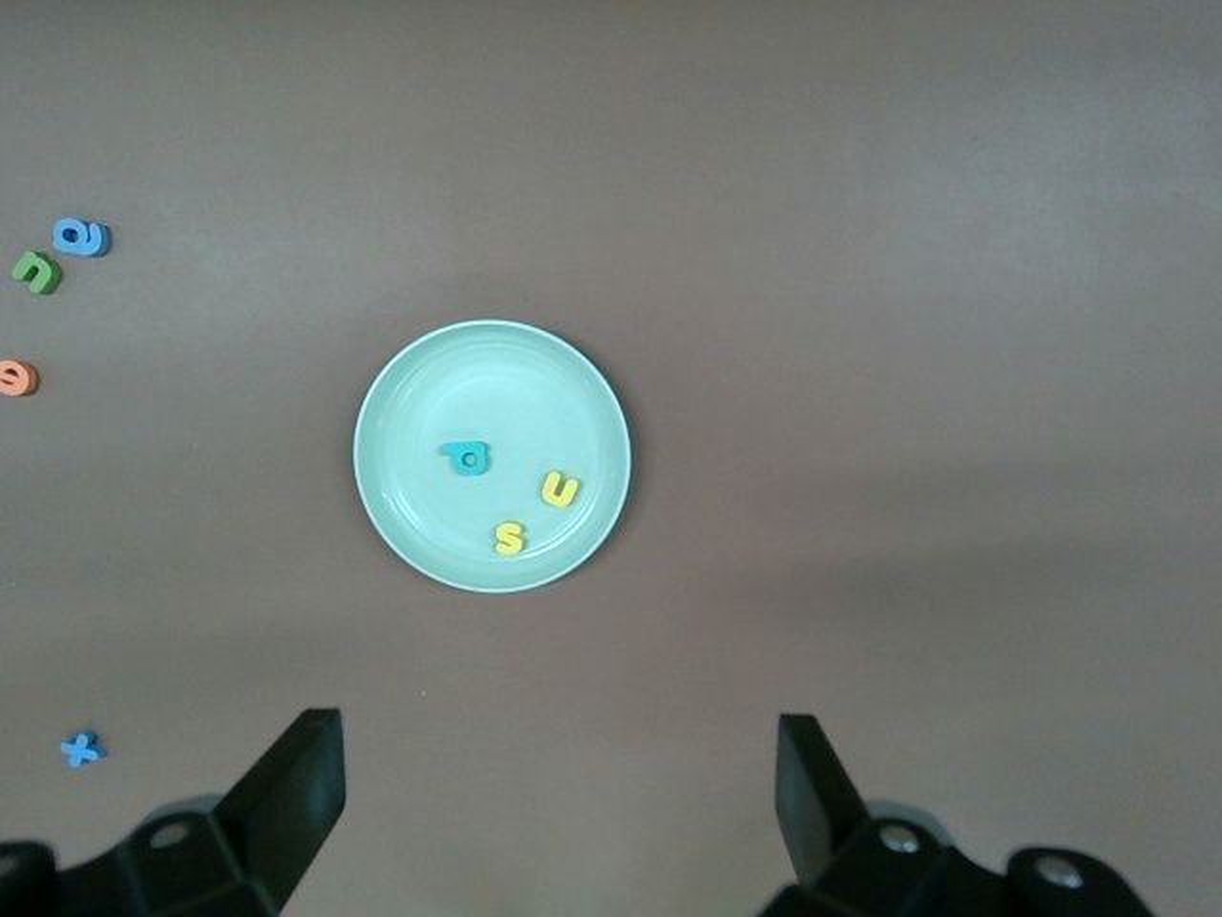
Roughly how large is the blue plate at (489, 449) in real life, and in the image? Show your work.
Actual span ≈ 19.9 cm
Edges: (354, 456), (629, 456)
Apparent span = 629 − 354 = 275 px
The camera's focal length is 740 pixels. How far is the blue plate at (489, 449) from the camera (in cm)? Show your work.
Depth = focal length × actual span / apparent span = 740 × 19.9 / 275 = 53.5 cm
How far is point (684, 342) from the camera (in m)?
0.546
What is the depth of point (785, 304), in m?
0.542
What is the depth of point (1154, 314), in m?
0.546
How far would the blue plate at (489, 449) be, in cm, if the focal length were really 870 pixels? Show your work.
Depth = focal length × actual span / apparent span = 870 × 19.9 / 275 = 63.0 cm
